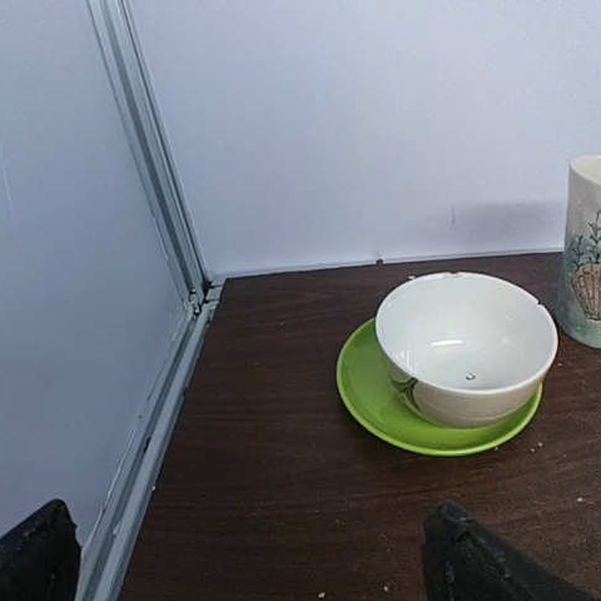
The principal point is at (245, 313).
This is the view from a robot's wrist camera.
Input: camera frame (x right, y down, z forward): where is the shell-print mug relative to the fingertip point, in meters?
Output: (0.269, -0.057, 0.156)
